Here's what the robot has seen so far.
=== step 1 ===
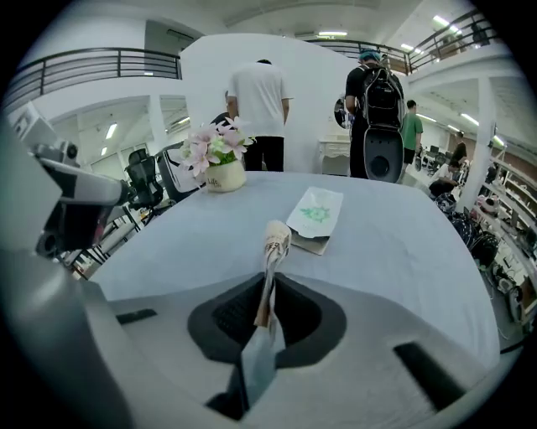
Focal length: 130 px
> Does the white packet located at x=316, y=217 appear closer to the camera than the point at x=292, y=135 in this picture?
yes
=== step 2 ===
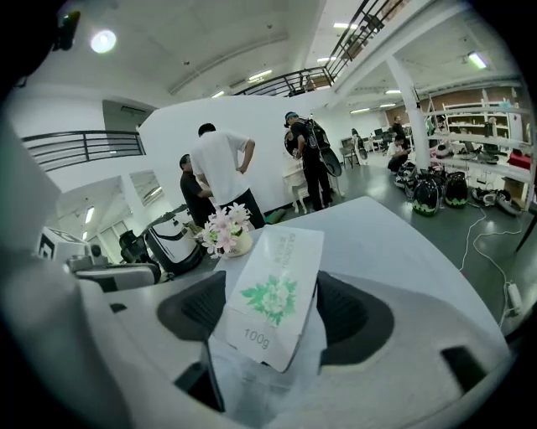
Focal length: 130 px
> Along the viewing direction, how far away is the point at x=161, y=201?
493 cm
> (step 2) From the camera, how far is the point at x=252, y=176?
259 cm
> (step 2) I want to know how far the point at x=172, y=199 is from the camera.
278 cm
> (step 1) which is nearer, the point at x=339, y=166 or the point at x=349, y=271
the point at x=349, y=271
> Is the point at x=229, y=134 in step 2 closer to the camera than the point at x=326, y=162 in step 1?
yes
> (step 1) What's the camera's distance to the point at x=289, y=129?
206 cm
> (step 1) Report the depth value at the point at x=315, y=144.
209 cm
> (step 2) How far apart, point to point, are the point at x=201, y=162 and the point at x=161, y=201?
584 cm
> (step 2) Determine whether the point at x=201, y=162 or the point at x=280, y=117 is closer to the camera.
the point at x=201, y=162
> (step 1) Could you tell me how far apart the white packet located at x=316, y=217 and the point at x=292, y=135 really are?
240 cm
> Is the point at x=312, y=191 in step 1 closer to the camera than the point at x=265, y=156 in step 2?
yes
